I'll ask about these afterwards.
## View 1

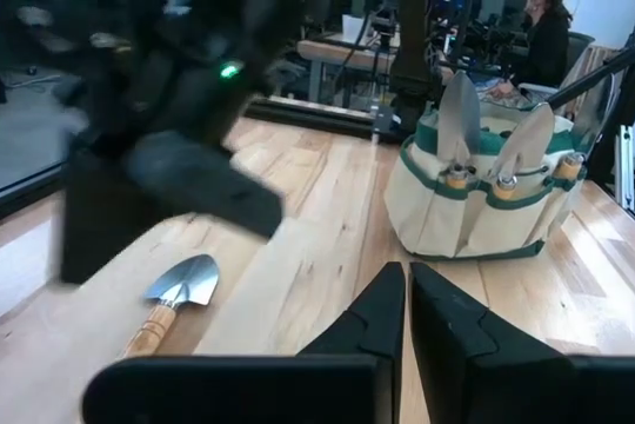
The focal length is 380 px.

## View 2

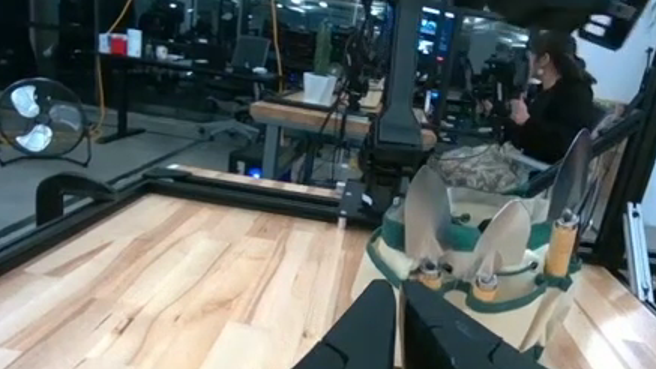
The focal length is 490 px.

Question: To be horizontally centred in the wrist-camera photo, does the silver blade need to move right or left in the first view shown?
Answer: Right

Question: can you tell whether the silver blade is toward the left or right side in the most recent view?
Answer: Right

